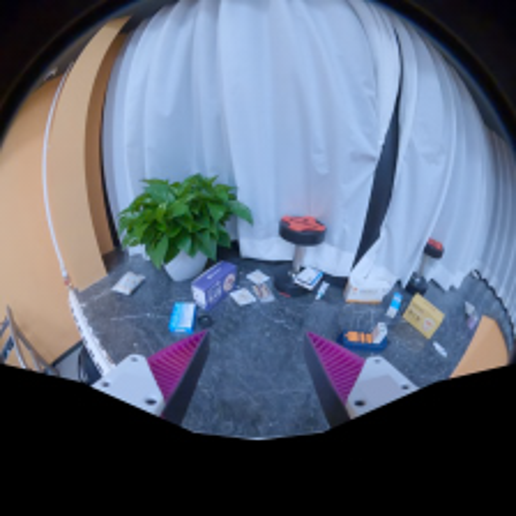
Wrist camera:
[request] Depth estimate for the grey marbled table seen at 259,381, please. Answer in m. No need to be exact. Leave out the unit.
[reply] 0.45
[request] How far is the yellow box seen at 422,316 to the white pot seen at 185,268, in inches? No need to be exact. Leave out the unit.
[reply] 37
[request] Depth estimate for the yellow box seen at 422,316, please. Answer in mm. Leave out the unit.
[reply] 541
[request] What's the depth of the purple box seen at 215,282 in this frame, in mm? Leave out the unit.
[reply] 649
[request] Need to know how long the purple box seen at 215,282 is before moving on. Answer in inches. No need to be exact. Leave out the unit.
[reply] 8
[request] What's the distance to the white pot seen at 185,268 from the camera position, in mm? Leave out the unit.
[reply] 731
